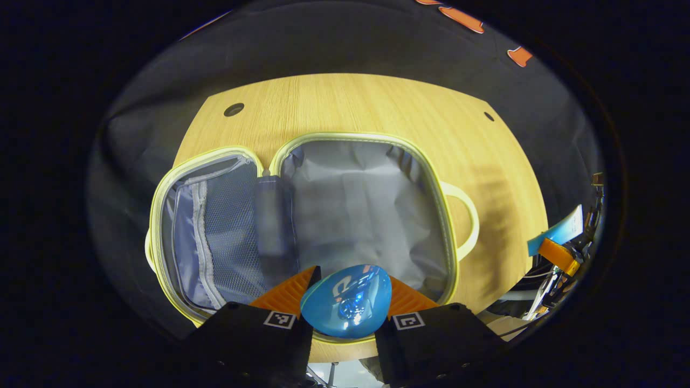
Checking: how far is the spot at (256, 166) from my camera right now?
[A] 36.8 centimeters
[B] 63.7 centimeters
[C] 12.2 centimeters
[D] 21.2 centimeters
[D] 21.2 centimeters

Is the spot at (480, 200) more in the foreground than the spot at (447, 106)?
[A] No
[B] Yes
[B] Yes

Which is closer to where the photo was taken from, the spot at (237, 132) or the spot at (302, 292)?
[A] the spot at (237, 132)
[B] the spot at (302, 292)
[B] the spot at (302, 292)

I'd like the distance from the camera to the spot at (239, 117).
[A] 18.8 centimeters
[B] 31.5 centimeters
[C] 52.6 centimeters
[B] 31.5 centimeters

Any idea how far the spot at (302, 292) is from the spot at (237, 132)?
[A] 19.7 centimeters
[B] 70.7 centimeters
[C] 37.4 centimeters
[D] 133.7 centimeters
[C] 37.4 centimeters

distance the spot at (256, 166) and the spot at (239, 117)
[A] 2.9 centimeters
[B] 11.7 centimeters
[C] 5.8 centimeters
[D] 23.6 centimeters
[D] 23.6 centimeters

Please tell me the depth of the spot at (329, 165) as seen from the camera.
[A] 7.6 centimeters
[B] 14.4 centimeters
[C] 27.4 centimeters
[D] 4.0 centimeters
[C] 27.4 centimeters

